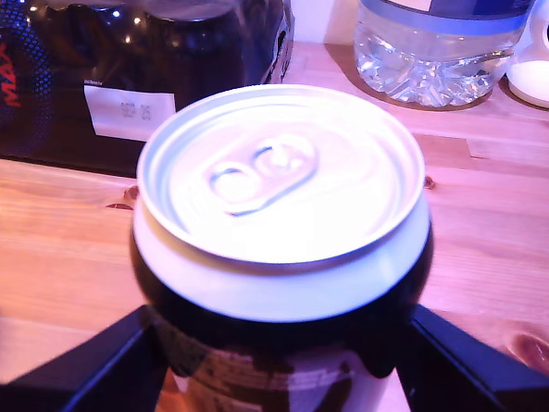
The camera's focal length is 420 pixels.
What distance separates the surface at (182,295) from the camera? (in cm) Reply in plain English.
Answer:
7.7cm or so.
In this image, is the surface at (480,378) over 4cm away from the camera?
Answer:
yes
does the surface at (174,286) sit closer to the lens than the surface at (440,77) does
Answer:
yes
